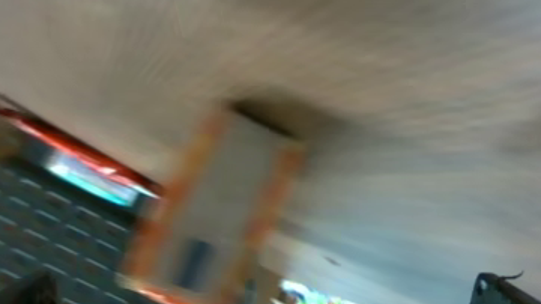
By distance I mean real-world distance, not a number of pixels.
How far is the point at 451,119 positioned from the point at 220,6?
0.147 ft

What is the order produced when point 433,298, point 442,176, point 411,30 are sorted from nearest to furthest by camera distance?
point 411,30
point 442,176
point 433,298

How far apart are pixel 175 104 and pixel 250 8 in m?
0.080

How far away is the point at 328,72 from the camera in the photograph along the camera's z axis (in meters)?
0.088

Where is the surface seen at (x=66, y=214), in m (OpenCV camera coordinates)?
(-0.223, 0.068, 0.535)

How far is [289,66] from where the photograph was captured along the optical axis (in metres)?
0.093

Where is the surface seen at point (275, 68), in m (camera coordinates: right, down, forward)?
(0.001, -0.017, 0.097)

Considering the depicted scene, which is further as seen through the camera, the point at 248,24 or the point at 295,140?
the point at 295,140

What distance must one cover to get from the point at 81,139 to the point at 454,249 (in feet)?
0.900

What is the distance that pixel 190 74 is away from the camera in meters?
0.122

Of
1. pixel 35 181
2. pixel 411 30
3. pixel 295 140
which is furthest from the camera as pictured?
pixel 35 181

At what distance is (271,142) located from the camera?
128 mm

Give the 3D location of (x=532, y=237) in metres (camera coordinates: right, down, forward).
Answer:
(0.065, 0.021, 0.122)

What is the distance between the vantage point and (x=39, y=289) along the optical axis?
0.289ft

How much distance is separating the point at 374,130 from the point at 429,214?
5.1 centimetres

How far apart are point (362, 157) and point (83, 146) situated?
30.1cm

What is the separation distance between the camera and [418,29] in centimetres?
6.5

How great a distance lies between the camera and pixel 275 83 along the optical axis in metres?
0.103

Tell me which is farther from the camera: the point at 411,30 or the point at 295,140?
the point at 295,140

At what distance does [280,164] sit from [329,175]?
1.11 inches

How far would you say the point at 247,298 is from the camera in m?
0.602

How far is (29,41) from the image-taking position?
163 mm

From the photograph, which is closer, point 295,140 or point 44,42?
point 295,140
